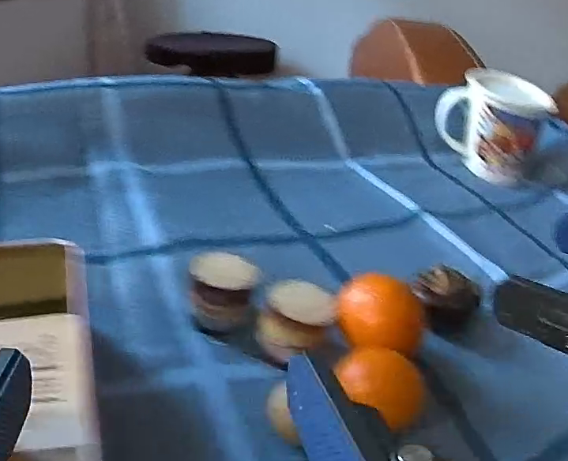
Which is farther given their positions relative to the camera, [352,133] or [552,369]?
[352,133]

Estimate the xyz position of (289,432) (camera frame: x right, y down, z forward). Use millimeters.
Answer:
(5, 79, 181)

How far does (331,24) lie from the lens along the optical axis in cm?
242.8

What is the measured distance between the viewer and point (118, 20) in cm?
219.1

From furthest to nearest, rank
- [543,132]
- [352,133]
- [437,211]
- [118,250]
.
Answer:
[543,132]
[352,133]
[437,211]
[118,250]

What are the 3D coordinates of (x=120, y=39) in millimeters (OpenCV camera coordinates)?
(-790, -986, 2238)

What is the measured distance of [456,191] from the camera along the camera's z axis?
445 millimetres

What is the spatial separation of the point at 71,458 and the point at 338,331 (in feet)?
0.47

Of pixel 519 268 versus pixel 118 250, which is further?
pixel 519 268

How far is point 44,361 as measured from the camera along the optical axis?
0.20 meters

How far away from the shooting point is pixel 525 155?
1.520 feet

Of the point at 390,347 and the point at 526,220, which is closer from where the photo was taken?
the point at 390,347

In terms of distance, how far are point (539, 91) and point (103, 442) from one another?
519mm

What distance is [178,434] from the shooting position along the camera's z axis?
18.1 cm

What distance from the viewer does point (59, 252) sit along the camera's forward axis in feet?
0.67

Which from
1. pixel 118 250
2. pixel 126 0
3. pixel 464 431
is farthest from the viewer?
pixel 126 0

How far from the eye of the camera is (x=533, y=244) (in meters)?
0.38

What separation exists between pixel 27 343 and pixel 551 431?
266mm

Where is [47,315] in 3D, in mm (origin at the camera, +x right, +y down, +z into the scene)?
(-119, 44, 224)

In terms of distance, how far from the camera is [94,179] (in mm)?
347

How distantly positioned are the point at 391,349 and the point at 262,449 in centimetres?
7.1

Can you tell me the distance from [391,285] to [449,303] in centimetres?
5.3

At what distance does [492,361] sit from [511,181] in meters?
0.29
